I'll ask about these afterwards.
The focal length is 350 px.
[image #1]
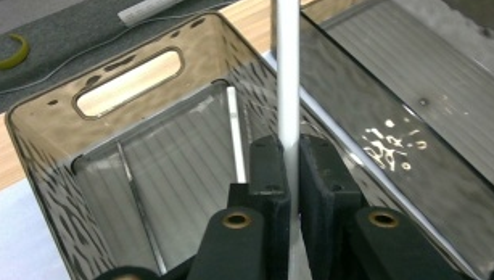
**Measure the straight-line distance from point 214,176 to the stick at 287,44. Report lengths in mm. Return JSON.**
{"result_mm": 194}

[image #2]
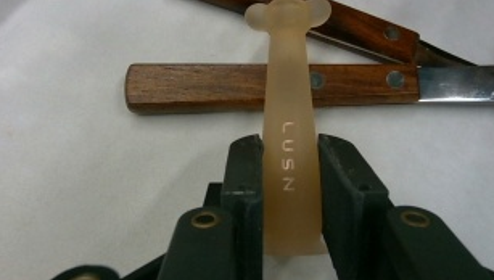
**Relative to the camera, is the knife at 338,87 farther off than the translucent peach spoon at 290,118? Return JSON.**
{"result": true}

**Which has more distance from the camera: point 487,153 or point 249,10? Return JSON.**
{"result": "point 487,153"}

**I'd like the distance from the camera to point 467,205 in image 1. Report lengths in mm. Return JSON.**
{"result_mm": 200}

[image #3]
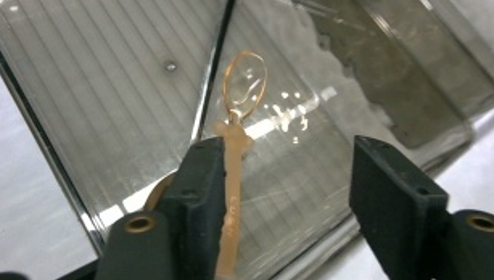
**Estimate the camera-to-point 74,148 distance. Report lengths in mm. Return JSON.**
{"result_mm": 183}

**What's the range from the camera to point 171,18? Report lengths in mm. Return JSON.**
{"result_mm": 231}

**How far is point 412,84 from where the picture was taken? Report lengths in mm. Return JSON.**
{"result_mm": 166}

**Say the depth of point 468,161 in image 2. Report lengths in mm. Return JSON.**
{"result_mm": 118}

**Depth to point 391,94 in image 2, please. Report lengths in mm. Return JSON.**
{"result_mm": 114}

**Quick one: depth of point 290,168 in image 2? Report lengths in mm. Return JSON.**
{"result_mm": 82}

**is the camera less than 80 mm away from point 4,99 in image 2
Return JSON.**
{"result": false}

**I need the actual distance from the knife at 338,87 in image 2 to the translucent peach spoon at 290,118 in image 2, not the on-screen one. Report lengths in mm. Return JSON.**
{"result_mm": 36}

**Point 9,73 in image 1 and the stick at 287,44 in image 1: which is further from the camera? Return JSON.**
{"result": "point 9,73 in image 1"}

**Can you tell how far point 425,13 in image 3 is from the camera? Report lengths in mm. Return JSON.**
{"result_mm": 183}

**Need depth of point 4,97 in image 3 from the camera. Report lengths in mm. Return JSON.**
{"result_mm": 187}

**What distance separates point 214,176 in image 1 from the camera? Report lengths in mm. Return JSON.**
{"result_mm": 271}

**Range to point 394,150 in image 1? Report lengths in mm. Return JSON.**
{"result_mm": 236}

